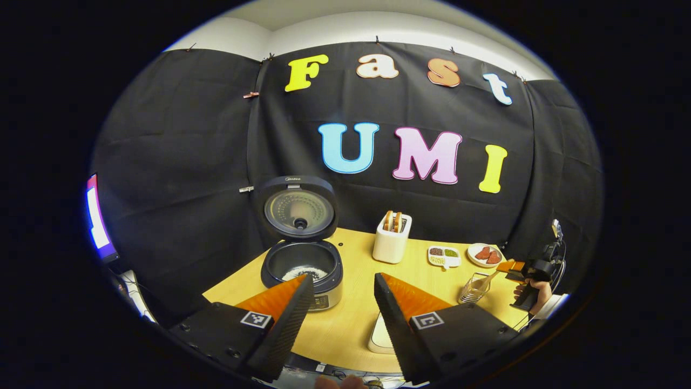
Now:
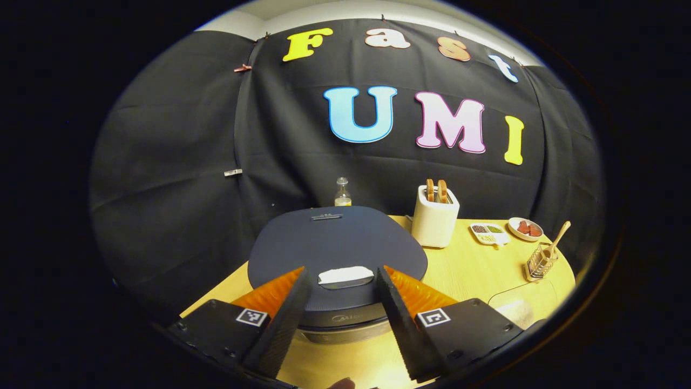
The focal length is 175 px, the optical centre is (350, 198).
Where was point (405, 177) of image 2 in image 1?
[382, 203]
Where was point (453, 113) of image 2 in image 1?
[429, 147]
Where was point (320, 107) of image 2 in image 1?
[316, 140]
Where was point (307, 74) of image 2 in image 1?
[305, 107]
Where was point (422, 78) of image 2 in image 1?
[404, 111]
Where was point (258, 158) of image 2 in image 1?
[267, 177]
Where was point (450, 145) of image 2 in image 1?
[423, 177]
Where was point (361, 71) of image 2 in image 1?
[350, 105]
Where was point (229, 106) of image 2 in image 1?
[241, 132]
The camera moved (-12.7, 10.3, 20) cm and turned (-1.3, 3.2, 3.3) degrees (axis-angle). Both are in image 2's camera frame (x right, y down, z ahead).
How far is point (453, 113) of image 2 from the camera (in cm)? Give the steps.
Same point in image 1: (429, 147)
Lens distortion: too large to triangulate
Estimated depth ≈ 59.1 cm
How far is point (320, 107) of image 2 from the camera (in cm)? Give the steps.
Same point in image 1: (316, 140)
Lens distortion: too large to triangulate
Estimated depth ≈ 69.8 cm
